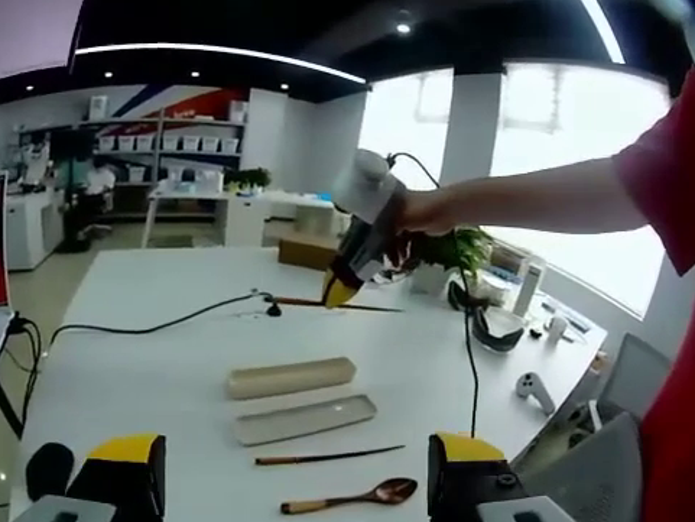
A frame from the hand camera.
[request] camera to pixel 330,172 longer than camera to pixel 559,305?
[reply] yes
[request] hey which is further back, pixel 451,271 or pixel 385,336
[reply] pixel 451,271
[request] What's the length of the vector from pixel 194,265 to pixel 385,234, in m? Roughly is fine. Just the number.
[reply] 0.81
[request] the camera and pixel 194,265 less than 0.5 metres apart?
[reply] no
